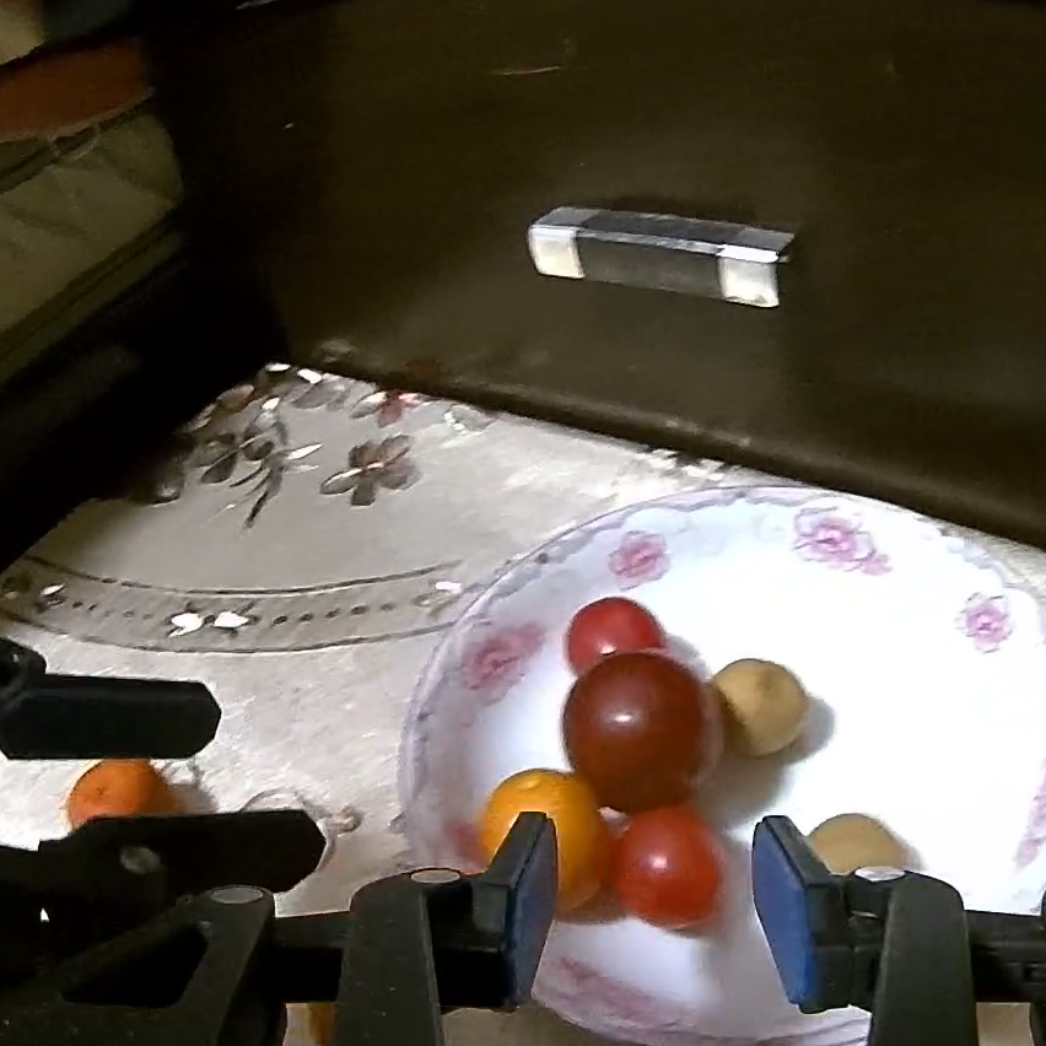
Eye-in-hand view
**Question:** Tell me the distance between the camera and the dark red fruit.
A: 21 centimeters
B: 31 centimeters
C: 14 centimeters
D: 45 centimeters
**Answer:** A

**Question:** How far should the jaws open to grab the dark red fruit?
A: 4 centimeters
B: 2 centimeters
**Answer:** A

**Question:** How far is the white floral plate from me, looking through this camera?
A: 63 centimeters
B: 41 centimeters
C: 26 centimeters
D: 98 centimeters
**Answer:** C

